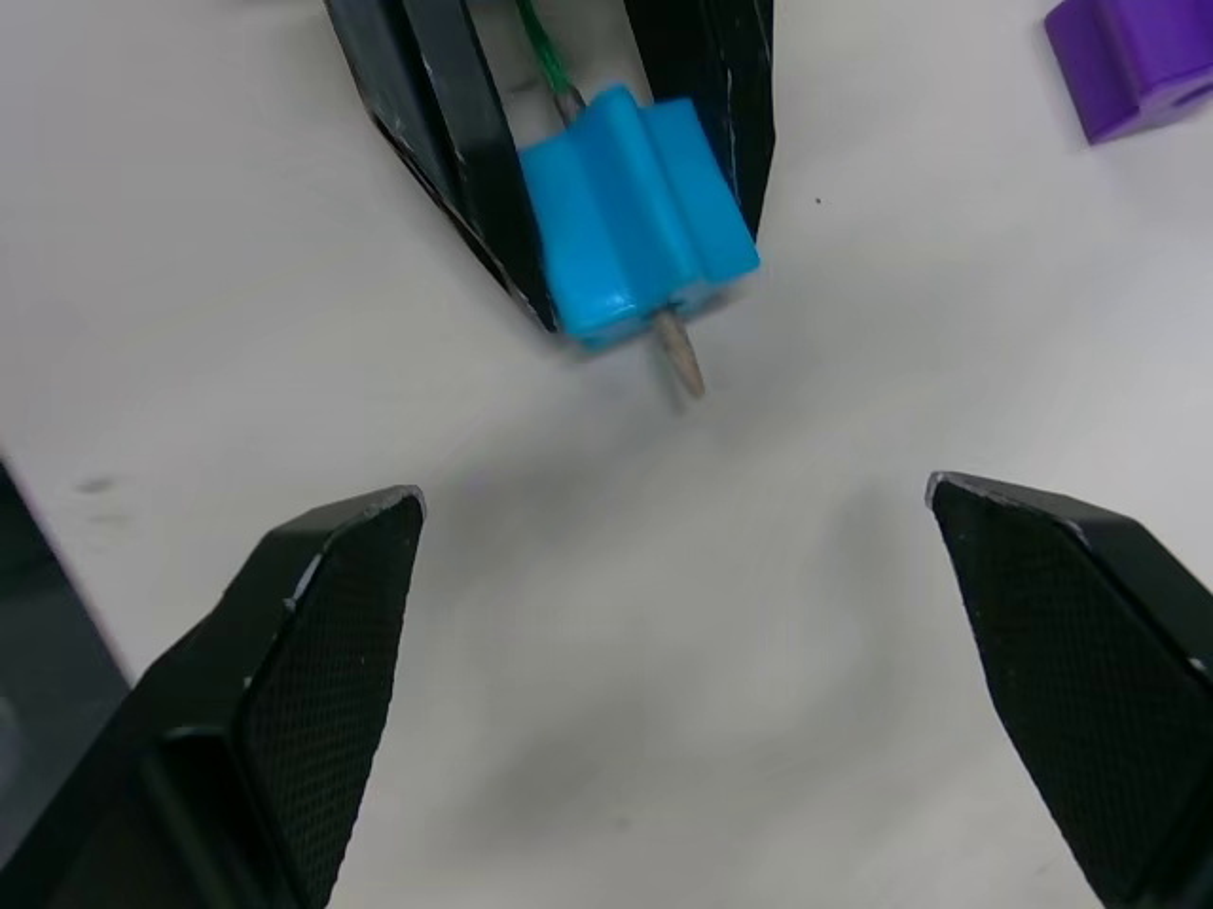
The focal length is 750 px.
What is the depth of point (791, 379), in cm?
13.3
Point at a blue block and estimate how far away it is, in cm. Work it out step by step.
Pixel: (641, 226)
Edges: (592, 104), (666, 305)
Size in pixels = √((666 - 592)² + (305 - 104)²) = 214 px
Actual size ≈ 3.2 cm
Depth = focal length × actual size / size in pixels = 750 × 3.2 / 214 = 11.2 cm
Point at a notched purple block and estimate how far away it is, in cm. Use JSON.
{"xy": [1134, 57], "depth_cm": 13.6}
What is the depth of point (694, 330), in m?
0.133
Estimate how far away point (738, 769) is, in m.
0.121
